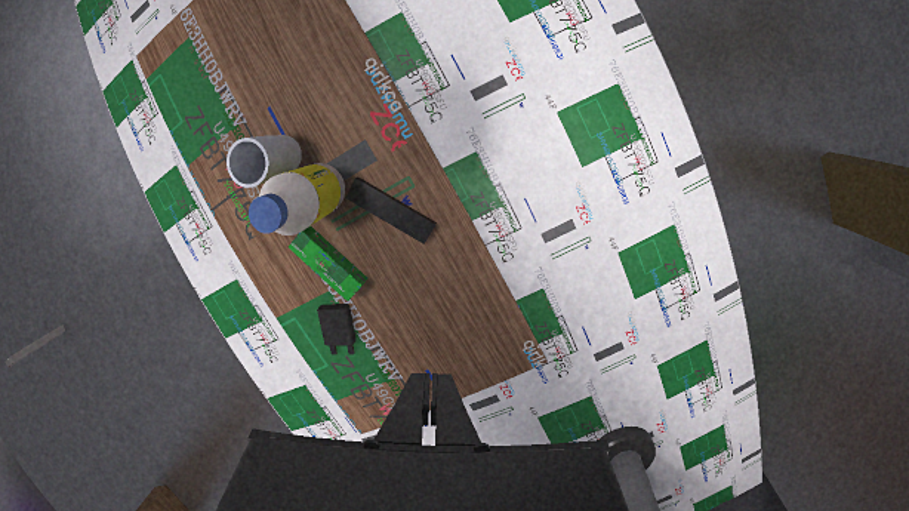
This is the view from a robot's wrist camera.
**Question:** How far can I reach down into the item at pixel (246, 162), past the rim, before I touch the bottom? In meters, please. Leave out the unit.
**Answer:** 0.075

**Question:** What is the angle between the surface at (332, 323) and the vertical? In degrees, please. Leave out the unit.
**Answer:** 90

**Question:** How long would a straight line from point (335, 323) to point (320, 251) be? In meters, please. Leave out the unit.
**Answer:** 0.088

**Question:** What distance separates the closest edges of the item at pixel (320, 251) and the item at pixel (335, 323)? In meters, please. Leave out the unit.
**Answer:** 0.014

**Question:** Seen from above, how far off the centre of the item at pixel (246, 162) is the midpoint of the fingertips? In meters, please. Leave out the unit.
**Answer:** 0.205

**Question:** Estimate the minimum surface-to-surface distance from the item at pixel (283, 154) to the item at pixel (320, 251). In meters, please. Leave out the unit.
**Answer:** 0.059

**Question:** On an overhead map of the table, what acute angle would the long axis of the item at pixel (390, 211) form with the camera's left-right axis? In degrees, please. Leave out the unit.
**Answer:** 30

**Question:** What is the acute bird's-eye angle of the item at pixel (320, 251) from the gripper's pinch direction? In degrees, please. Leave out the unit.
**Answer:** 41

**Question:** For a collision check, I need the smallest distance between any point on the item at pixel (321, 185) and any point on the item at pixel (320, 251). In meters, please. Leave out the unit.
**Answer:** 0.015

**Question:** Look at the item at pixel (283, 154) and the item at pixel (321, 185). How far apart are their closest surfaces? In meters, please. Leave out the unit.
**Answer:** 0.006

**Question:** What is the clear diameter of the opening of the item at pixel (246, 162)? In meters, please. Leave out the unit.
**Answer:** 0.040

